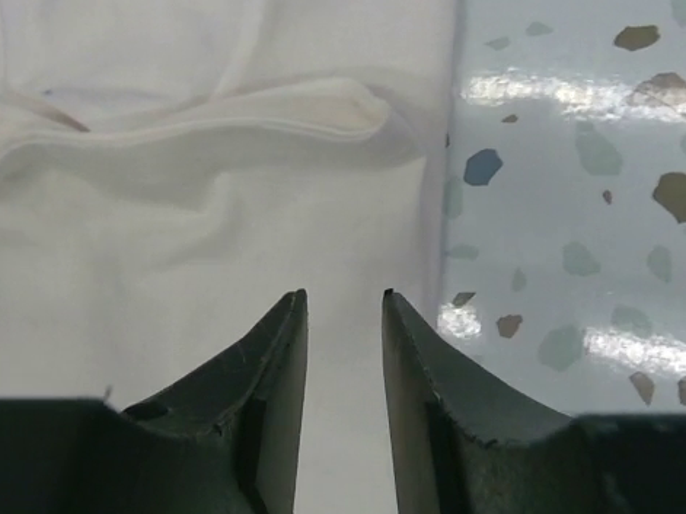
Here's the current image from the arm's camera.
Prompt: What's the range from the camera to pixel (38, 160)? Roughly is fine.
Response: Roughly 27 cm.

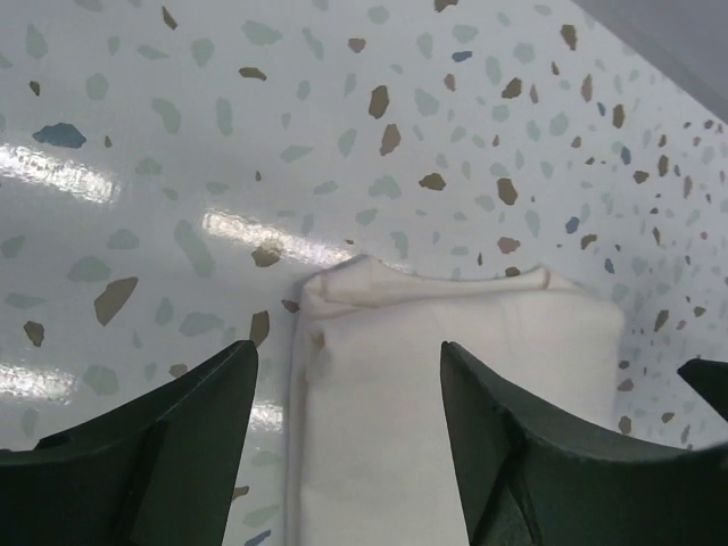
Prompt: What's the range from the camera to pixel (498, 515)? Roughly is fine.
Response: Roughly 8 cm.

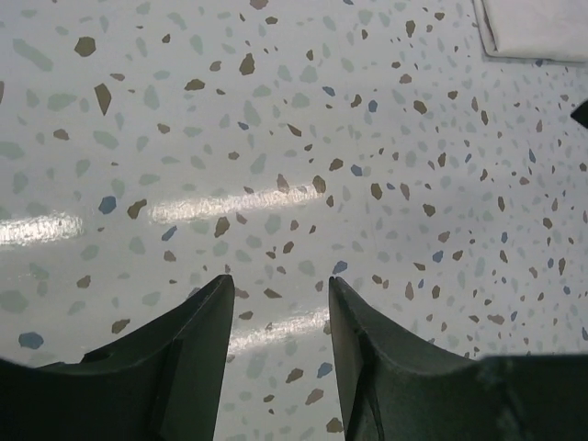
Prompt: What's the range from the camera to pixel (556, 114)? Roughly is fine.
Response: Roughly 55 cm.

